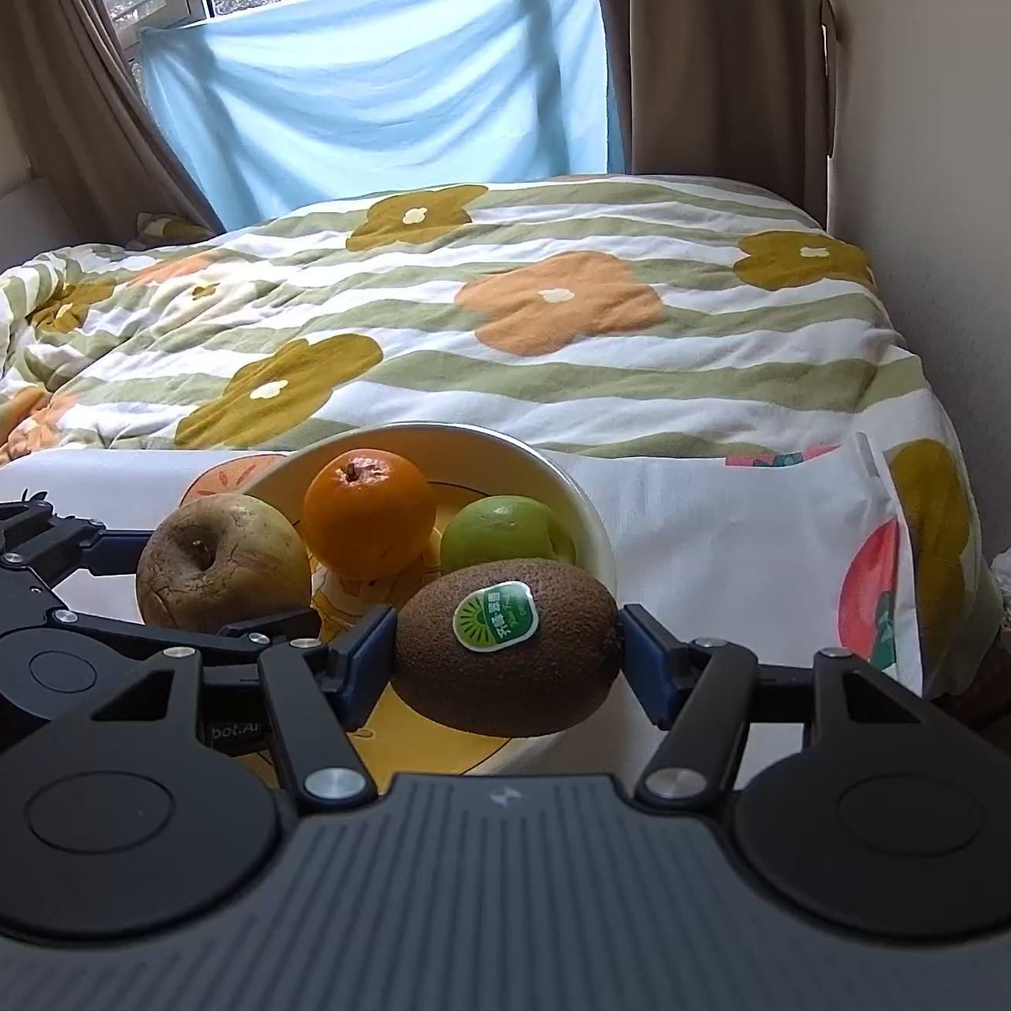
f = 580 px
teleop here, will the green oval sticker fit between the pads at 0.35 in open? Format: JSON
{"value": false}
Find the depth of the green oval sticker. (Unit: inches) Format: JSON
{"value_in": 4.8}
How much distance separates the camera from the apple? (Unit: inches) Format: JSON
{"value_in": 6.6}
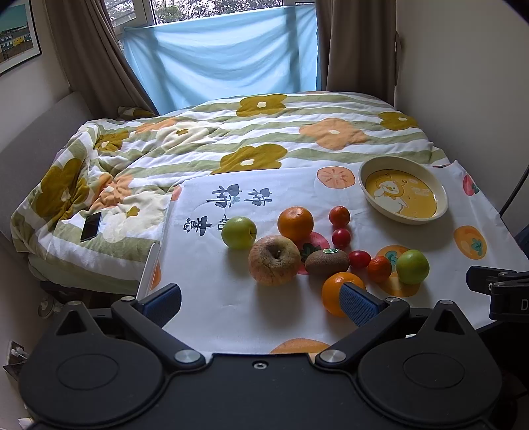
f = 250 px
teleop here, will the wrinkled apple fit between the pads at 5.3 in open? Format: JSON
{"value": true}
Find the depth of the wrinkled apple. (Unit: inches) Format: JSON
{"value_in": 12.6}
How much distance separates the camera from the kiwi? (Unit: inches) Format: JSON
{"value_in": 13.1}
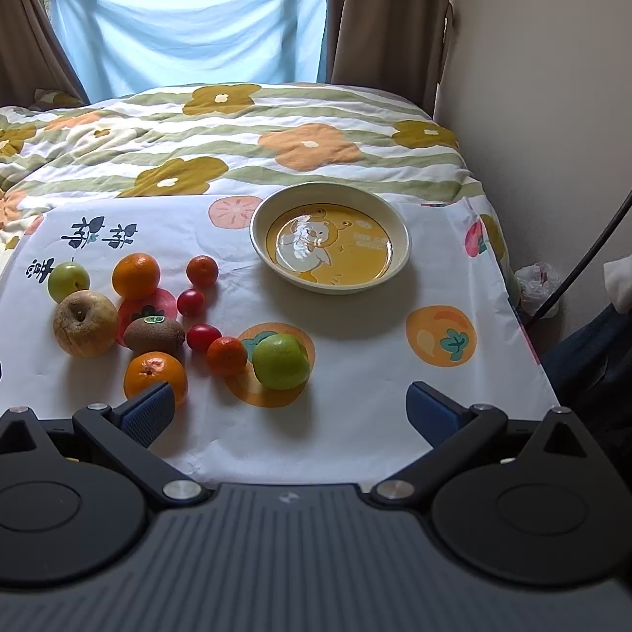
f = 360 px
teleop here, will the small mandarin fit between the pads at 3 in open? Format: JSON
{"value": true}
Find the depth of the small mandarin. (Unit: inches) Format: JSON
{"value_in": 13.2}
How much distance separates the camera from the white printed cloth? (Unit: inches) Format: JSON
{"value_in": 13.0}
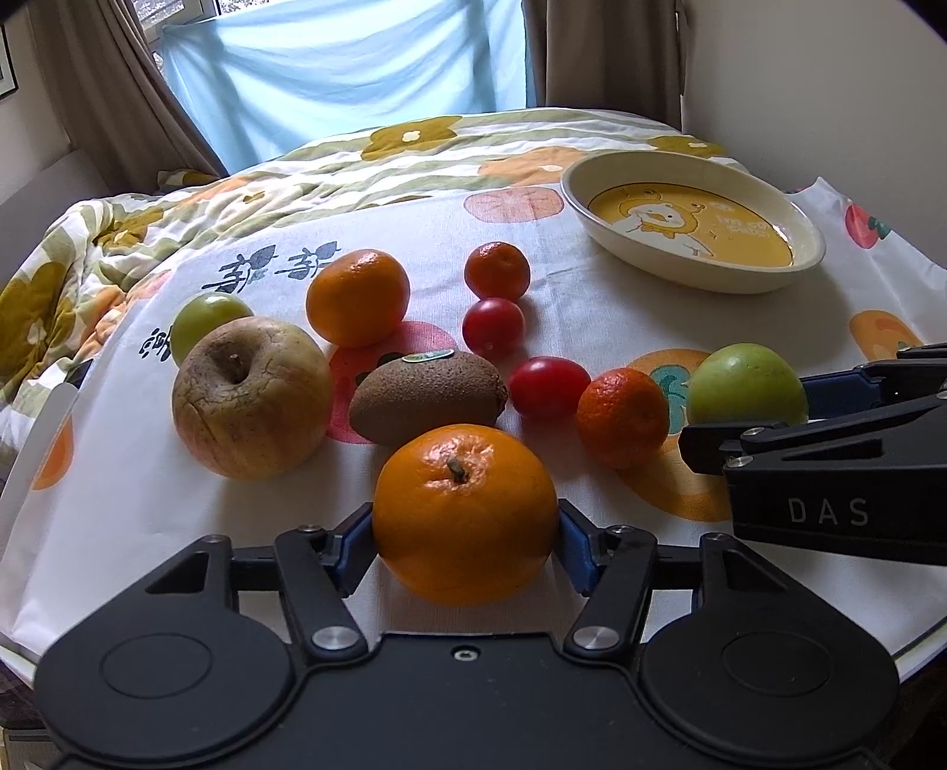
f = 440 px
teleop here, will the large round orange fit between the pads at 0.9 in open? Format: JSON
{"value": false}
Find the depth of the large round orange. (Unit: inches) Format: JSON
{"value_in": 4.5}
